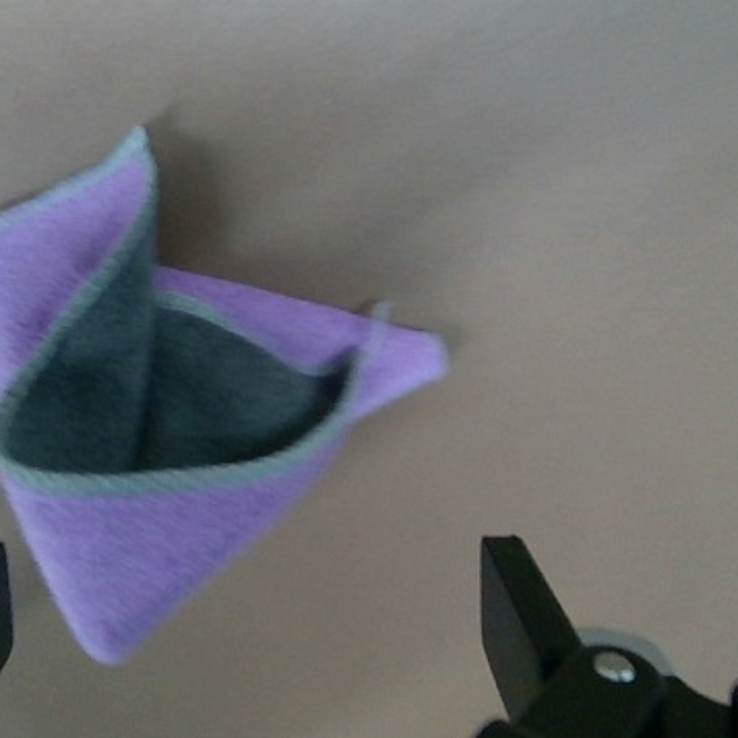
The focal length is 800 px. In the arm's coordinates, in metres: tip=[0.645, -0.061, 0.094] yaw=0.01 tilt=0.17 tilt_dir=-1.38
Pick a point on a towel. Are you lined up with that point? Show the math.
Towel: pixel (170, 402)
Where the gripper would land: (253, 457)
Offset right in the picture ≈ -0.027 m
Offset up in the picture ≈ -0.011 m (as if seen from straight overhead; perspective puts the point's pixel above the landing spot)
Picture right, in the arm's axes = (cos(yaw), sin(yaw)) = (cos(0.01), sin(0.01)) = (1.000, 0.010)
Picture up, in the arm's axes = (-sin(yaw), cos(yaw)) = (-0.010, 1.000)
Move = offset right × picture right + offset up × picture up = -0.027 × (1.000, 0.010) + (-0.011) × (-0.010, 1.000) = (-0.027, -0.011) m
Goal = tip + move = (0.645, -0.061) + (-0.027, -0.011) = (0.618, -0.072) m
Distance to move = √((-0.027)² + (-0.011)²) = 0.029 m
Lined up (within 0.02 m)? 0.029 ≥ 0.02, so no
